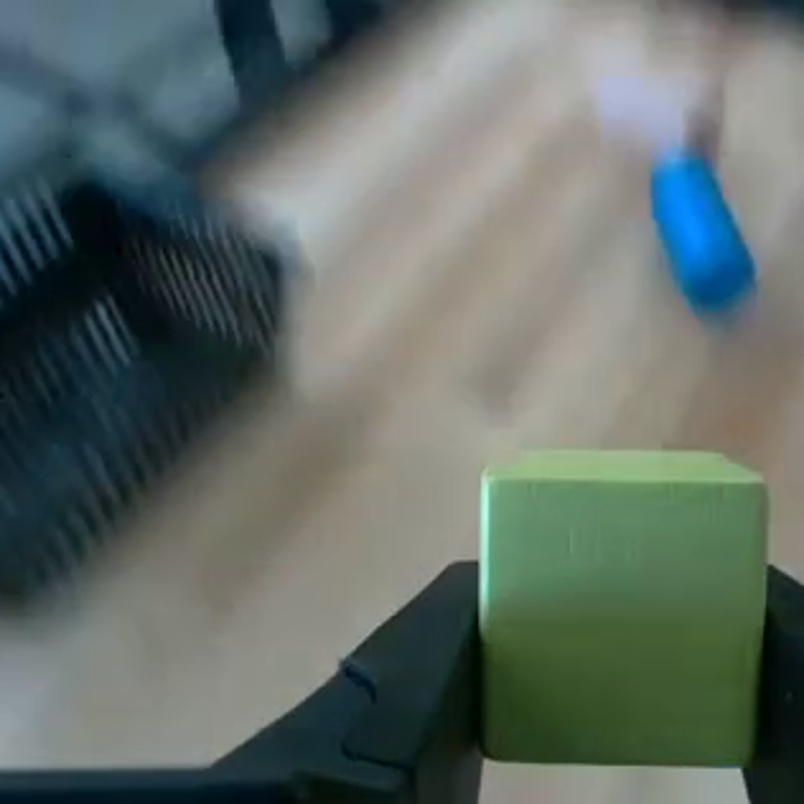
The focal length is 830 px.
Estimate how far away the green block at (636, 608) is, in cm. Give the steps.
Actual size ≈ 2.9 cm
Edges: (482, 608), (764, 608)
Size in the image = 764 - 482 = 282 px
Depth = focal length * actual size / size in the image = 830 * 2.9 / 282 = 8.5 cm
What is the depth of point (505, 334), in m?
0.342
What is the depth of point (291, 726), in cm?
6.5
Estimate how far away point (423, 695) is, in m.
0.070
